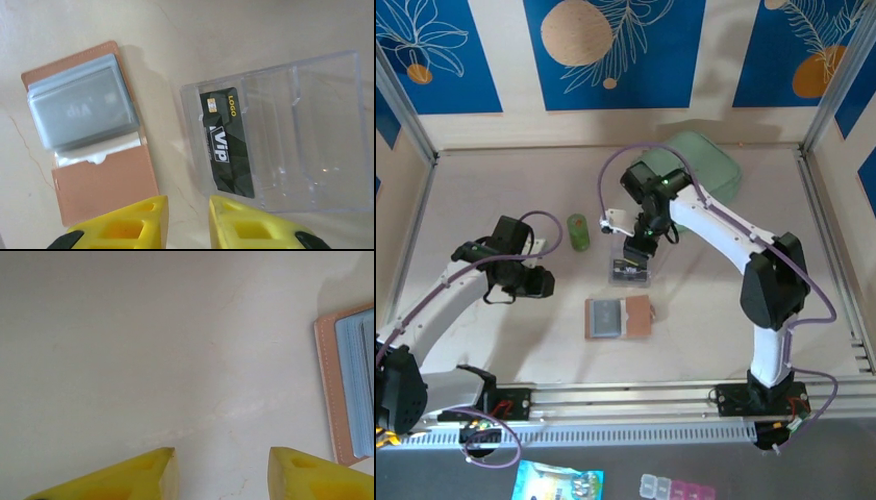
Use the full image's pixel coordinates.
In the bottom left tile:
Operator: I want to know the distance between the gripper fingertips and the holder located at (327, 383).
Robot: 5.1 in
